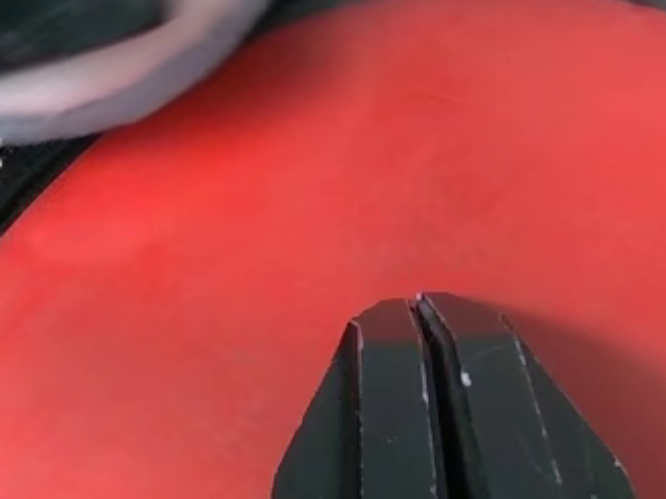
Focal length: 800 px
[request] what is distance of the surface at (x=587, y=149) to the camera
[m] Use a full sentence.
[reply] The surface at (x=587, y=149) has a depth from the camera of 0.114 m.
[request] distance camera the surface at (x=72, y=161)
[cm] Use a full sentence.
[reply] From the viewpoint of this photo, the surface at (x=72, y=161) is 13.1 cm away.
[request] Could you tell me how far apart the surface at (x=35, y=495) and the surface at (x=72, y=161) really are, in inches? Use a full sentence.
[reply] The straight-line distance between the surface at (x=35, y=495) and the surface at (x=72, y=161) is 2.1 in.
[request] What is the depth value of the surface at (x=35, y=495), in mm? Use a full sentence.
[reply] Looking through the camera, the surface at (x=35, y=495) is about 106 mm away.
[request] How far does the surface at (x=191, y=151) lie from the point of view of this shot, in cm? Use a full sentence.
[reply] The distance from the camera to the surface at (x=191, y=151) is 12.6 cm.
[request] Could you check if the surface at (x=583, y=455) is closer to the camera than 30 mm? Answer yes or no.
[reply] No.
